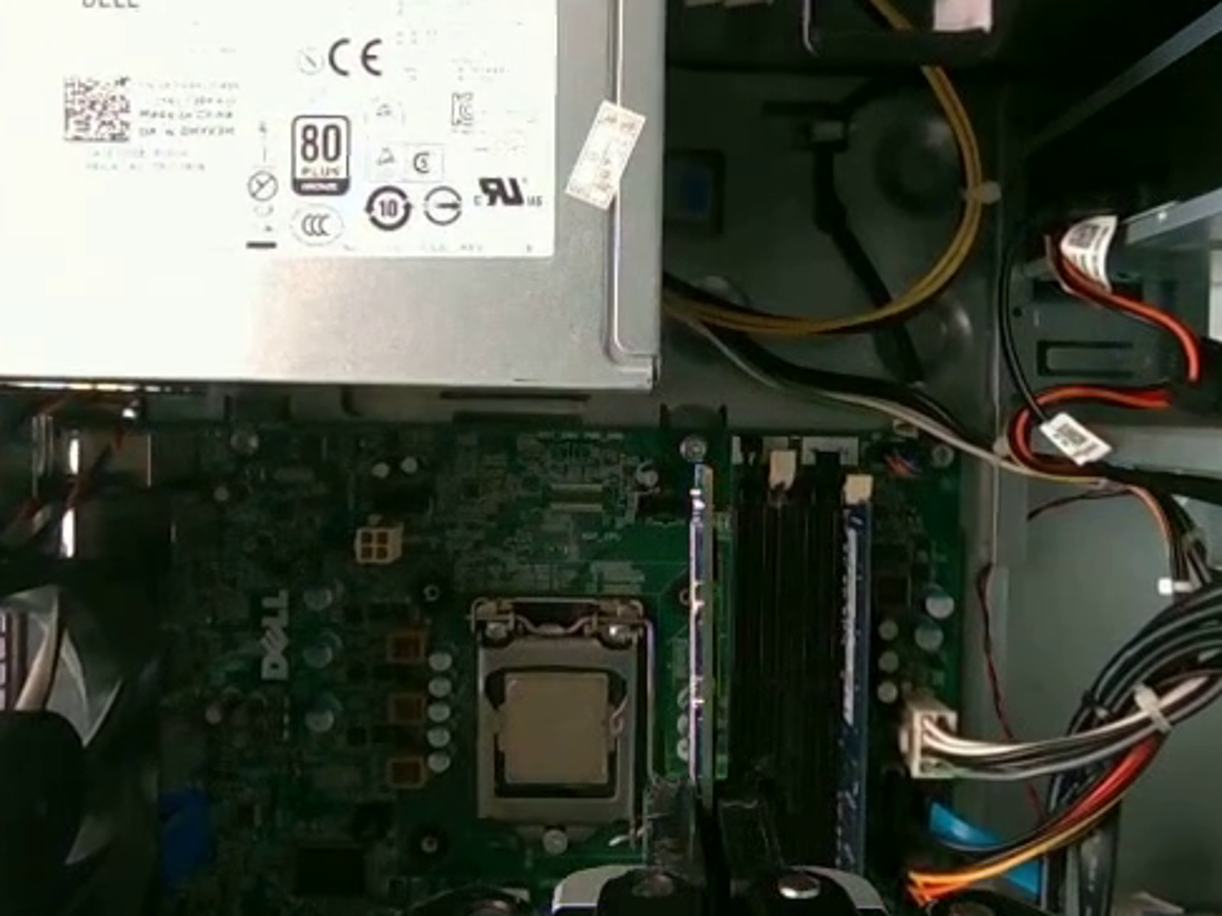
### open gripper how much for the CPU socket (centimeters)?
4.9

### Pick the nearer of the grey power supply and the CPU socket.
grey power supply

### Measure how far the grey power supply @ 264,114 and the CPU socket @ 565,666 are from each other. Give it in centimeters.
18.4

